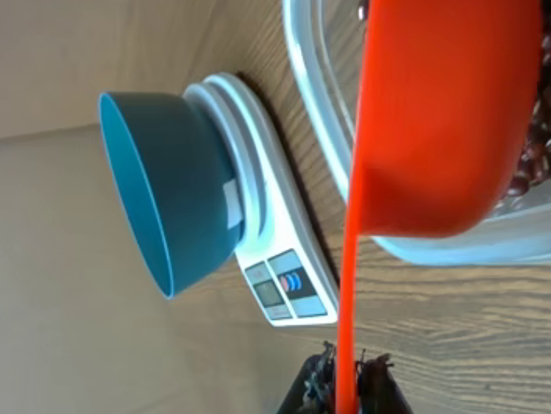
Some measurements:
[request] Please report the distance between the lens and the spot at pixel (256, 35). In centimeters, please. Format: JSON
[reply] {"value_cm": 37.6}
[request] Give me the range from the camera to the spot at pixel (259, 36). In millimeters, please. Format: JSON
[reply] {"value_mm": 374}
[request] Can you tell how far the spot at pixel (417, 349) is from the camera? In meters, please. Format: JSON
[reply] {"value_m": 0.302}
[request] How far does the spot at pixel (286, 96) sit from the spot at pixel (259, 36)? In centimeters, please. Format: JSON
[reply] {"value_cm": 5.1}
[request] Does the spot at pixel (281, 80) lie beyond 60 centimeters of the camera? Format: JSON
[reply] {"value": false}
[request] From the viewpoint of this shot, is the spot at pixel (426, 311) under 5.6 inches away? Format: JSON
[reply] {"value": false}
